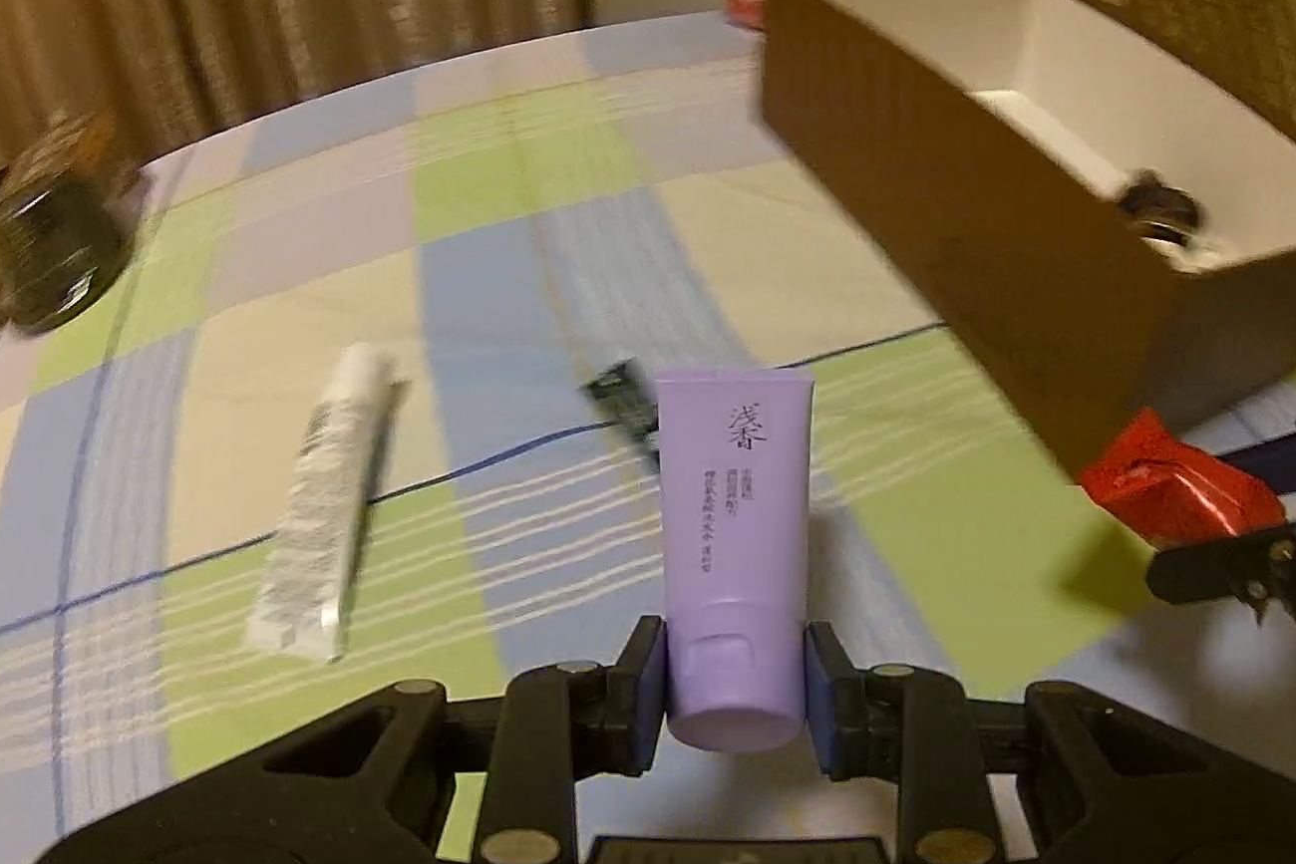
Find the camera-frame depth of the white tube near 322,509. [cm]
About 25.8 cm from the camera.

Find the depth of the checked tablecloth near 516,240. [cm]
About 39.1 cm from the camera.

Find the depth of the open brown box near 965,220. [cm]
About 31.1 cm from the camera.

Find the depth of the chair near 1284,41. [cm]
About 55.1 cm from the camera.

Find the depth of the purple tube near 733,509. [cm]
About 15.7 cm from the camera.

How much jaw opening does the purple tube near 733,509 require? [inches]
1.2 in wide.

